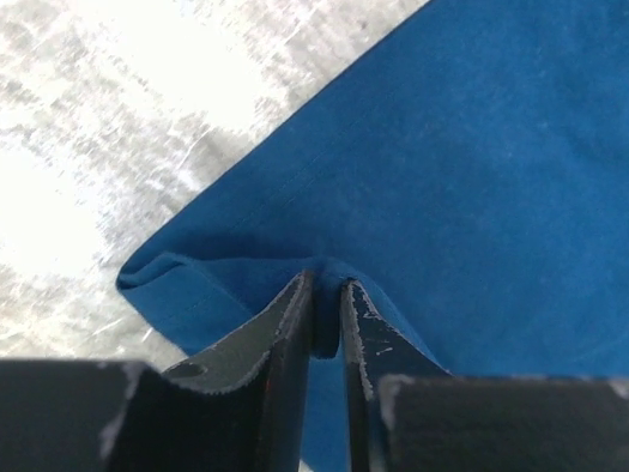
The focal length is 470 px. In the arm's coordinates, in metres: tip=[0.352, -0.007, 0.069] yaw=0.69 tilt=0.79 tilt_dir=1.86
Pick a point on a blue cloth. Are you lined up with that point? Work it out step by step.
Blue cloth: at (513, 168)
Spot straight below the gripper: (285, 251)
Gap right in the image ≈ 0.110 m
Gap up in the image ≈ 0.035 m
Image right, in the arm's axes = (cos(yaw), sin(yaw)) = (cos(0.69), sin(0.69)) = (0.771, 0.637)
Image up, in the arm's axes = (-sin(yaw), cos(yaw)) = (-0.637, 0.771)
Move = gap right * image right + gap up * image up = 0.110 * (0.771, 0.637) + 0.035 * (-0.637, 0.771) = (0.063, 0.097) m
New position = tip + move = (0.352, -0.007) + (0.063, 0.097) = (0.415, 0.090) m
Length of the move = sqrt(0.063^2 + 0.097^2) = 0.116 m
Lined up (within 0.02 m)? 0.116 >= 0.02, so no
